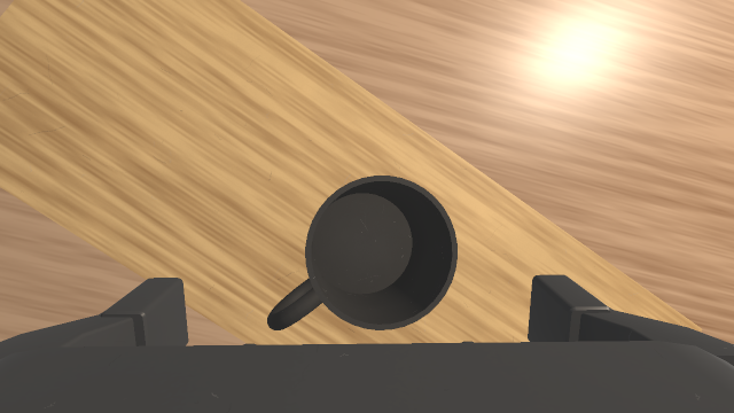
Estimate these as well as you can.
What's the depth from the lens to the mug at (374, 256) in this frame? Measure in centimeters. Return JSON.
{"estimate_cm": 31.0}

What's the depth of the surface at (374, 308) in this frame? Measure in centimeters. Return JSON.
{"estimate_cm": 25.7}

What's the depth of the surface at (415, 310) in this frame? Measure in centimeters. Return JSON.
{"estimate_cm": 22.6}

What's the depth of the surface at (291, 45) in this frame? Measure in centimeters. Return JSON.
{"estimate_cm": 31.2}

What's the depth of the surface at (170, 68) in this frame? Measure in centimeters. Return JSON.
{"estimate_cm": 30.1}

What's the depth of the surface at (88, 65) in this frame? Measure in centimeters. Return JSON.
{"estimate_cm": 29.4}

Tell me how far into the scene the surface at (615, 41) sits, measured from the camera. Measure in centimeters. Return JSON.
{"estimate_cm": 34.5}

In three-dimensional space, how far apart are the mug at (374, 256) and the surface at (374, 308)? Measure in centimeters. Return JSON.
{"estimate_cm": 5.8}

